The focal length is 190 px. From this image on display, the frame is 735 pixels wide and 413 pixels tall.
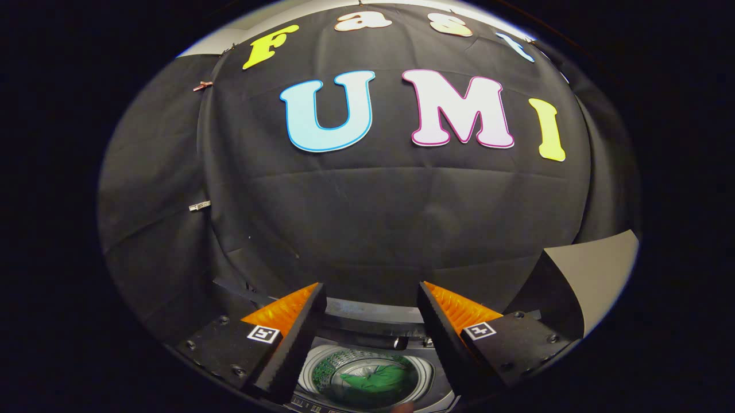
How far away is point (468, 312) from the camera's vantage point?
0.092 meters

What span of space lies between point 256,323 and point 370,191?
524 mm

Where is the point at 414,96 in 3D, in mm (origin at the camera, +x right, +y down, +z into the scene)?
(130, -417, 458)

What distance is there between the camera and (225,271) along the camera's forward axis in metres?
0.691

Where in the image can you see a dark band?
(368, 319)

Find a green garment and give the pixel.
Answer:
(375,378)

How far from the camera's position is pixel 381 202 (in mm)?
581

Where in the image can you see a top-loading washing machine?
(428,381)

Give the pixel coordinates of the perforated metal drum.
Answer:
[327,372]

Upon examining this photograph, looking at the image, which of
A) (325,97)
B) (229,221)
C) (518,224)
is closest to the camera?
(325,97)

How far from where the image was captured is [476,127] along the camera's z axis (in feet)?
1.531

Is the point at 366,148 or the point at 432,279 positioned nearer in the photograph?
the point at 366,148

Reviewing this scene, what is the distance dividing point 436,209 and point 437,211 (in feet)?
0.038

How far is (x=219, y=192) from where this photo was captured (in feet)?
2.001

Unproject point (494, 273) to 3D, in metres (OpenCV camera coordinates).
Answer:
(0.499, 0.277, 0.617)

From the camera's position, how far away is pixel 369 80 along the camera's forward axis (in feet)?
1.476

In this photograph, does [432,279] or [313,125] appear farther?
[432,279]

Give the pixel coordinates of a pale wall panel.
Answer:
[597, 270]

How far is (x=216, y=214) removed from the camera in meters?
0.630

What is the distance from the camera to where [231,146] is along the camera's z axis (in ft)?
1.817

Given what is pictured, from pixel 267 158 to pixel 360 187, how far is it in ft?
1.174

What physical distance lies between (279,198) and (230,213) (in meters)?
0.305
